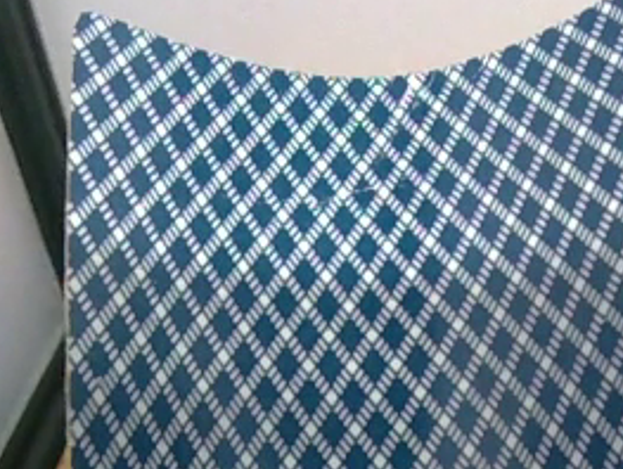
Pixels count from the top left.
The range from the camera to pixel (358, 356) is 72 mm.
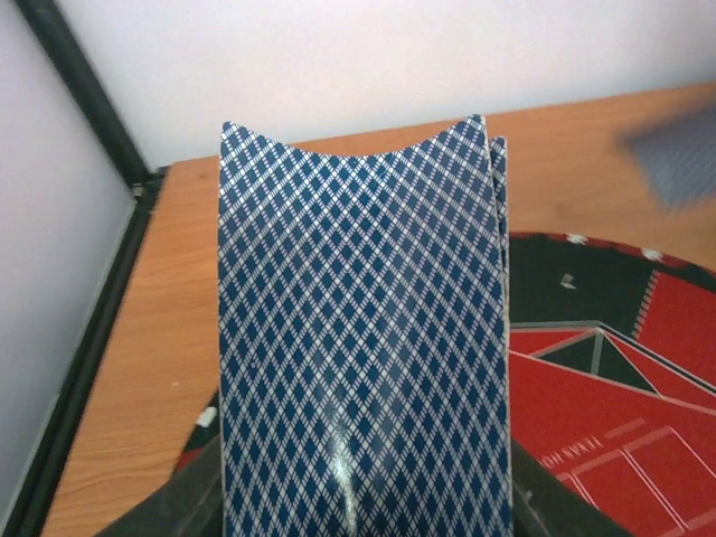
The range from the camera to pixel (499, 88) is 551 mm.
